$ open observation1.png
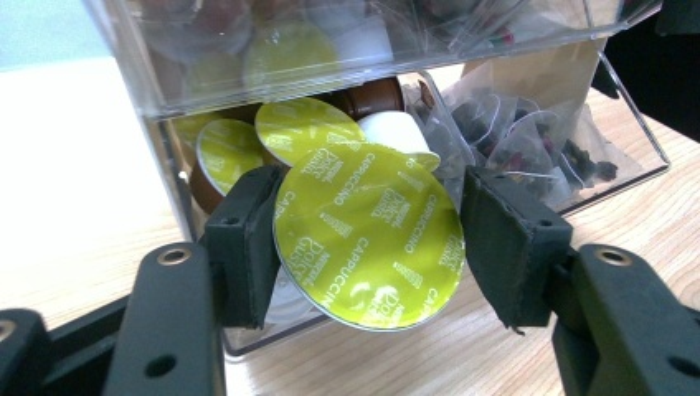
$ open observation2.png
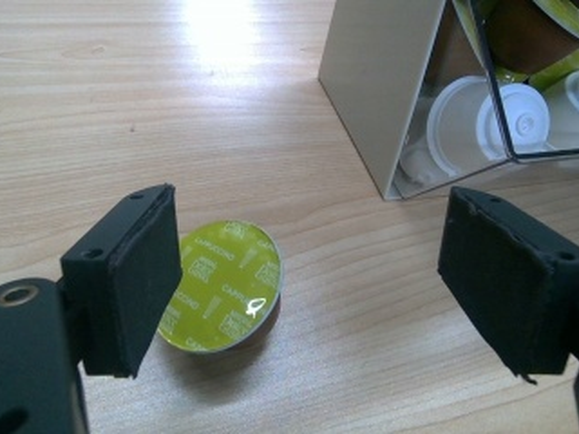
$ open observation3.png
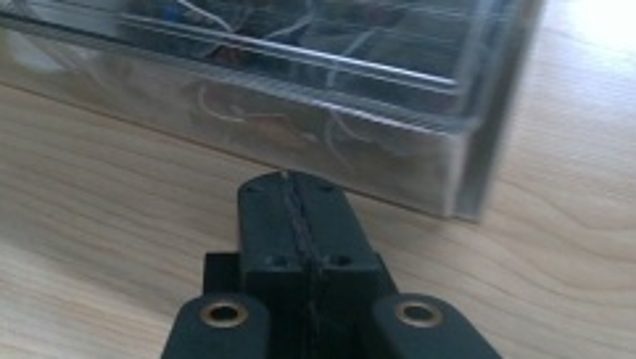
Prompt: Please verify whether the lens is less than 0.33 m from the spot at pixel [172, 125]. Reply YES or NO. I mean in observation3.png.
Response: YES

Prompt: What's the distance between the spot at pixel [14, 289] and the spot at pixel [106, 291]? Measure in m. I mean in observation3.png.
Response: 0.033 m

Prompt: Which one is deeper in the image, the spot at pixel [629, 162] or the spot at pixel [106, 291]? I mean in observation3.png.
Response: The spot at pixel [629, 162]

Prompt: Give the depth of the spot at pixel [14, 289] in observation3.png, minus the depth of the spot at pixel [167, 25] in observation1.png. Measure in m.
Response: 0.064 m

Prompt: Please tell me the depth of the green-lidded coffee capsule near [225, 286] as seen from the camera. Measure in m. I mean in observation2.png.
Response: 0.144 m

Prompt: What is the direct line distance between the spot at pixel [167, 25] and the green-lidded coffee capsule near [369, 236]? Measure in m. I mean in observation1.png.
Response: 0.099 m

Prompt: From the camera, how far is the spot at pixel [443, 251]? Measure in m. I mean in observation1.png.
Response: 0.085 m

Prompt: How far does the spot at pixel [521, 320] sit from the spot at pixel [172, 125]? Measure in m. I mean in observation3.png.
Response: 0.141 m

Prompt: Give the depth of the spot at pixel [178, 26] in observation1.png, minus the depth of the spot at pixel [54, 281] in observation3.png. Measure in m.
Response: -0.064 m

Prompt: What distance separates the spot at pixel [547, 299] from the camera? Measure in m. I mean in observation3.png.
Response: 0.179 m

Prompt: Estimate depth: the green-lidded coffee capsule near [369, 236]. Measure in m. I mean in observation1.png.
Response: 0.082 m

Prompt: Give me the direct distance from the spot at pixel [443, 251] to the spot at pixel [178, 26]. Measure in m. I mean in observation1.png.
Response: 0.111 m

